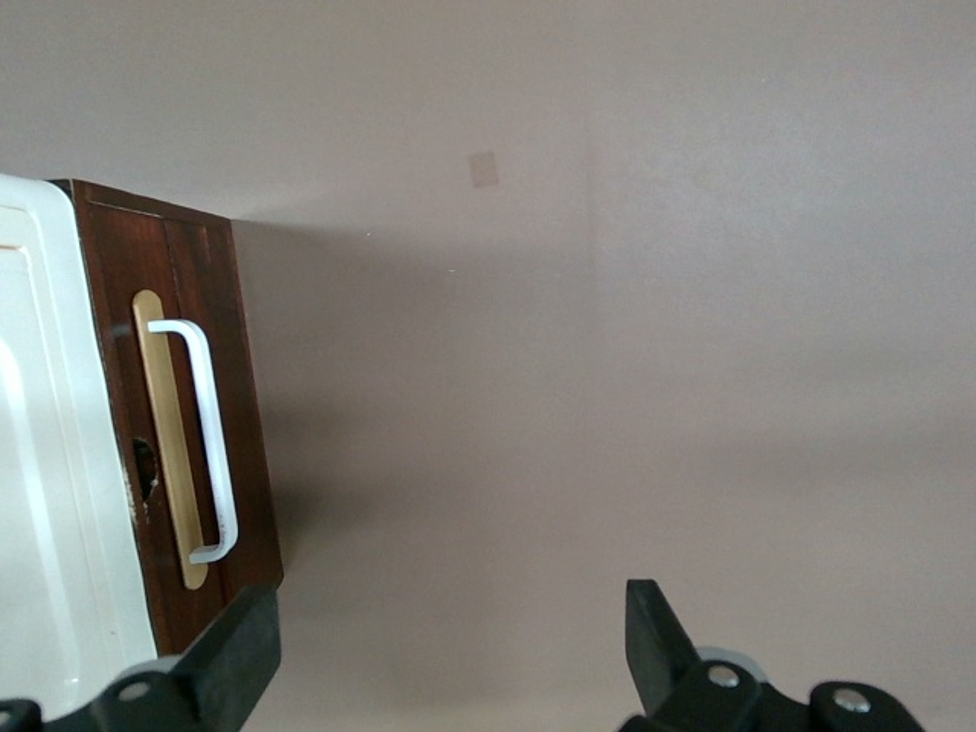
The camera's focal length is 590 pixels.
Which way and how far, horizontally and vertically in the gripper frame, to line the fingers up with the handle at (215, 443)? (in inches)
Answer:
Move 6.9in to the left and 1.4in down.
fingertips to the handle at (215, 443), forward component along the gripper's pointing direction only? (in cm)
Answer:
About 23.8cm along the axis.
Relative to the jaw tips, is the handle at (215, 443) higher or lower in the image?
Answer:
The handle at (215, 443) is higher in the image.
